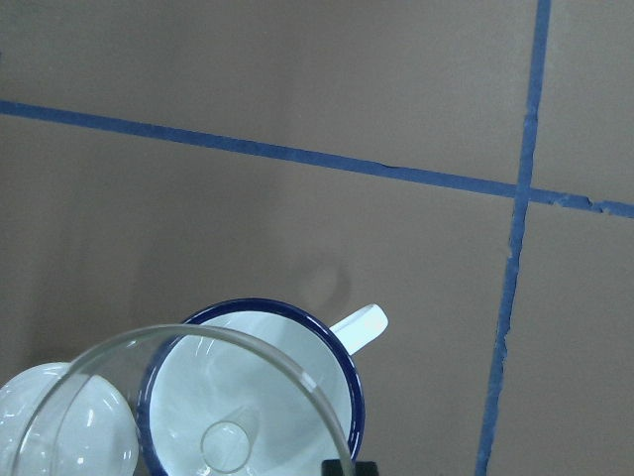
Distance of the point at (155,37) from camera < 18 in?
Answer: yes
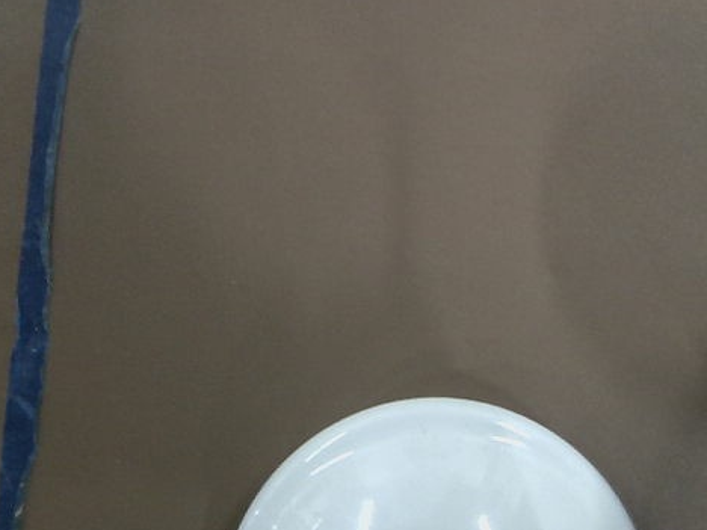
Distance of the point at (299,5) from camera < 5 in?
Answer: no
